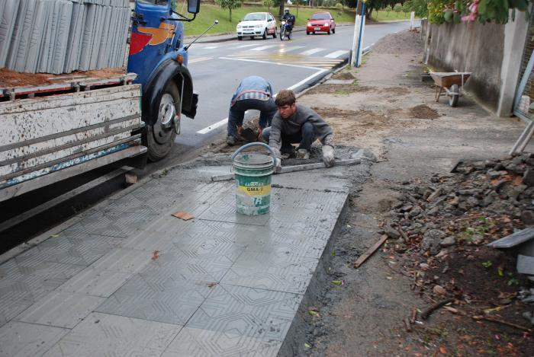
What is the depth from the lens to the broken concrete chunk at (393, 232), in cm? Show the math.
Edges: (384, 226), (398, 237)
True size across the view ≈ 17.5 cm
Apparent size = √((398 - 384)² + (237 - 226)²) = 18 px
Focal length ≈ 500 px
Distance from the camera = focal length × true size / apparent size = 500 × 17.5 / 18 = 486.1 cm
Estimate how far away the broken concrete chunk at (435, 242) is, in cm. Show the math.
Edges: (437, 229), (427, 251)
True size across the view ≈ 21.9 cm
Apparent size = √((437 - 427)² + (251 - 229)²) = 24 px
Distance from the camera = focal length × true size / apparent size = 500 × 21.9 / 24 = 456.2 cm
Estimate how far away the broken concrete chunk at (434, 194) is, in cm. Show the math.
Edges: (427, 201), (441, 188)
True size across the view ≈ 21.2 cm
Apparent size = √((441 - 427)² + (201 - 188)²) = 19 px
Distance from the camera = focal length × true size / apparent size = 500 × 21.2 / 19 = 557.9 cm
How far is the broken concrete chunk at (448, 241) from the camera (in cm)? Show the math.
Edges: (440, 243), (455, 239)
True size across the view ≈ 13.8 cm
Apparent size = √((455 - 440)² + (243 - 239)²) = 16 px
Distance from the camera = focal length × true size / apparent size = 500 × 13.8 / 16 = 431.2 cm
